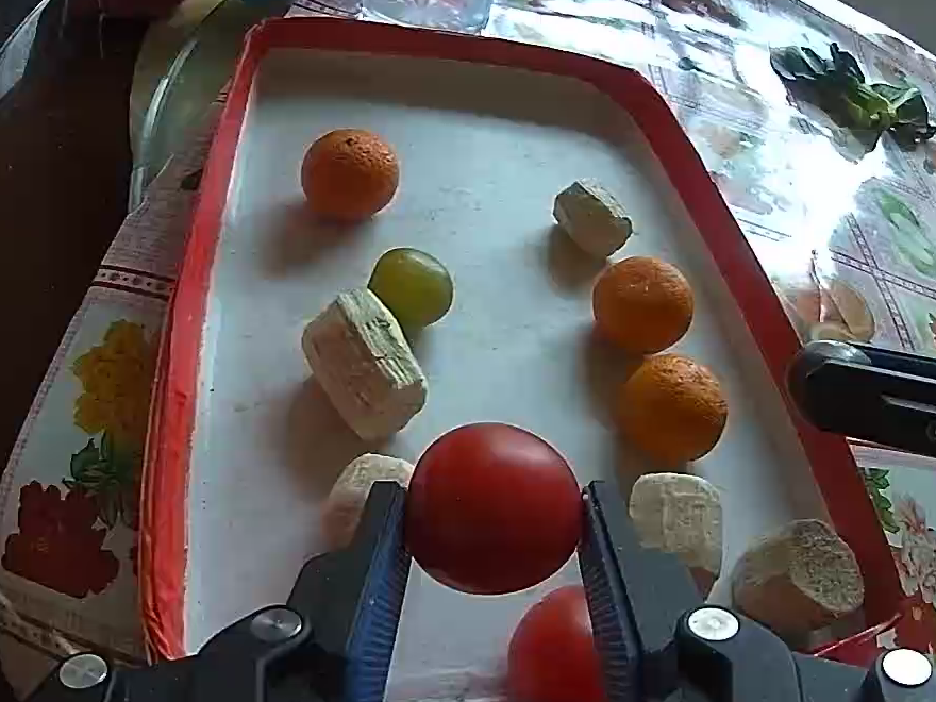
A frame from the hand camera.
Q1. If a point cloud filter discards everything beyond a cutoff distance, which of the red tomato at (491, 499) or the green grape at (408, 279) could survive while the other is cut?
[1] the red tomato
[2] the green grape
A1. 1

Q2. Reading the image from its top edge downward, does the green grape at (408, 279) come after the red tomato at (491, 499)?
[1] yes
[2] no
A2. 2

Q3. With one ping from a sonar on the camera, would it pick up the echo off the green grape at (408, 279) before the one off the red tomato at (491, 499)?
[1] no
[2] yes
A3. 1

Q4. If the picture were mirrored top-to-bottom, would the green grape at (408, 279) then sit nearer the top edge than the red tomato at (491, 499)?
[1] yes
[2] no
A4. 2

